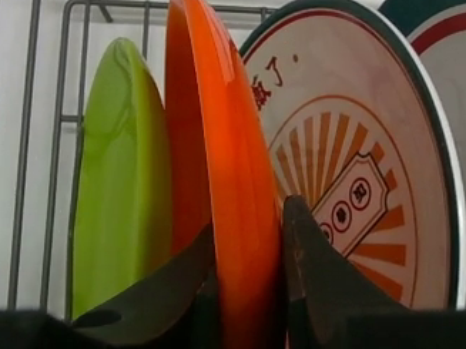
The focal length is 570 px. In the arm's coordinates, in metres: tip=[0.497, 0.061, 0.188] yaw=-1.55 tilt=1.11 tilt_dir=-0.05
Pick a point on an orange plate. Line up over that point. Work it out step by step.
Orange plate: at (218, 153)
Spot straight below the gripper: (266, 209)
Gap right in the picture ≈ -0.014 m
Gap up in the picture ≈ 0.006 m
Picture right, in the arm's axes = (cos(yaw), sin(yaw)) = (cos(-1.55), sin(-1.55)) = (0.021, -1.000)
Picture up, in the arm's axes = (-sin(yaw), cos(yaw)) = (1.000, 0.021)
Move = gap right × picture right + gap up × picture up = -0.014 × (0.021, -1.000) + 0.006 × (1.000, 0.021) = (0.006, 0.014) m
New position = tip + move = (0.497, 0.061) + (0.006, 0.014) = (0.503, 0.075) m
Length of the move = √(0.006² + 0.014²) = 0.015 m
Lined up before moving (within 0.02 m)? 0.015 < 0.02, so yes
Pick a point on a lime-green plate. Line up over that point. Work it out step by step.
Lime-green plate: at (133, 228)
Spot straight below the gripper: (266, 209)
Gap right in the picture ≈ -0.037 m
Gap up in the picture ≈ -0.004 m
Picture right, in the arm's axes = (cos(yaw), sin(yaw)) = (cos(-1.55), sin(-1.55)) = (0.021, -1.000)
Picture up, in the arm's axes = (-sin(yaw), cos(yaw)) = (1.000, 0.021)
Move = gap right × picture right + gap up × picture up = -0.037 × (0.021, -1.000) + (-0.004) × (1.000, 0.021) = (-0.005, 0.037) m
New position = tip + move = (0.497, 0.061) + (-0.005, 0.037) = (0.492, 0.098) m
Length of the move = √((-0.005)² + 0.037²) = 0.037 m
Lined up before moving (within 0.02 m)? 0.037 ≥ 0.02, so no
